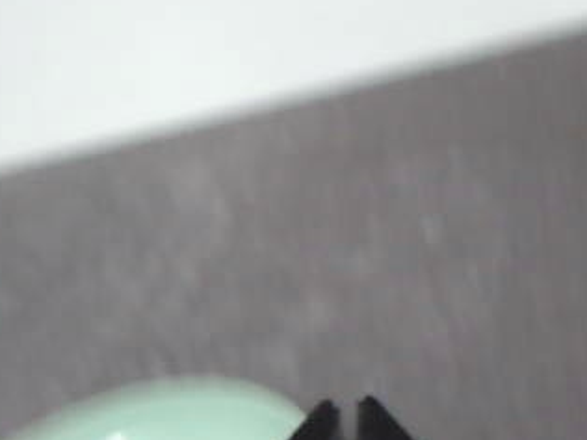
Depth-wise, of the point at (378, 142) and the point at (142, 286), the nearer is the point at (142, 286).
From the look of it, the point at (272, 142) is 67.9 cm from the camera.
The point at (398, 65) lies at roughly 72.1 cm from the camera.
Of the point at (28, 71) and the point at (322, 420), the one nearer the lens is the point at (322, 420).
Looking through the camera, the point at (32, 194) is about 74.4 cm away.
In the real scene, the point at (398, 65) and the point at (28, 71) are separated by 33.2 cm, point to point.
